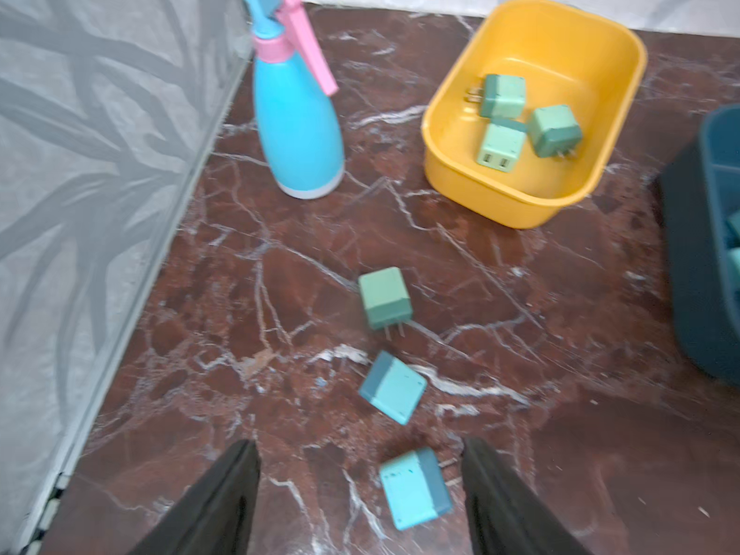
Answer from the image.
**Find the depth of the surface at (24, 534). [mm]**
About 289mm from the camera.

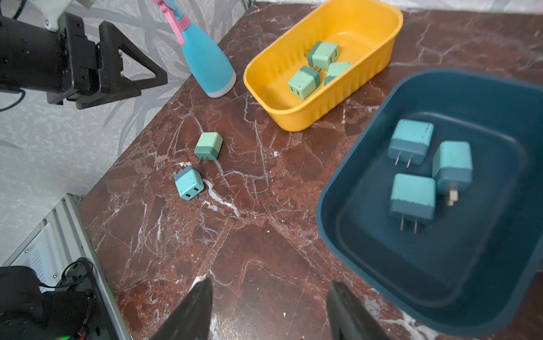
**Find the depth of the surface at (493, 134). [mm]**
About 262mm from the camera.

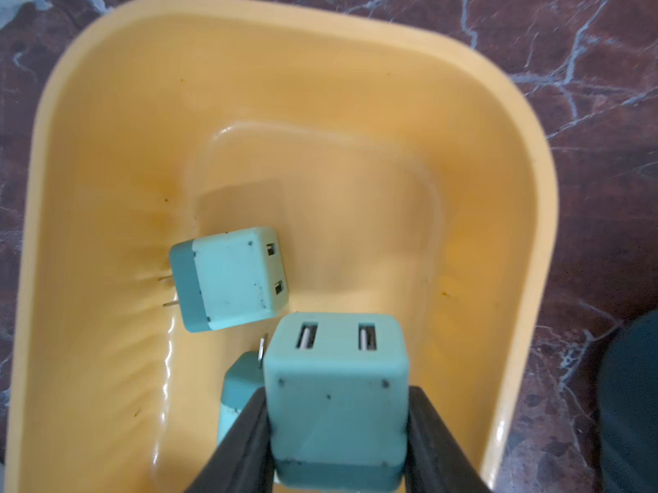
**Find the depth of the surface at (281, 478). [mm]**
About 81mm from the camera.

